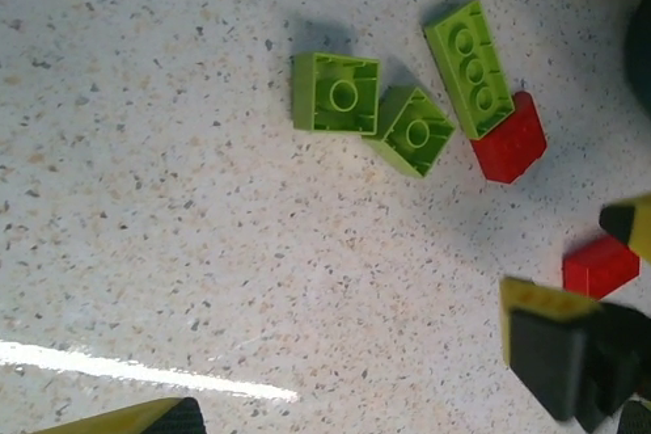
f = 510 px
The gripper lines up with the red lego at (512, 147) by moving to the right.
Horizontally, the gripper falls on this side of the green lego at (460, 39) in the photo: left
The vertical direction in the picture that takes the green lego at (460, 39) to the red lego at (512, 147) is down.
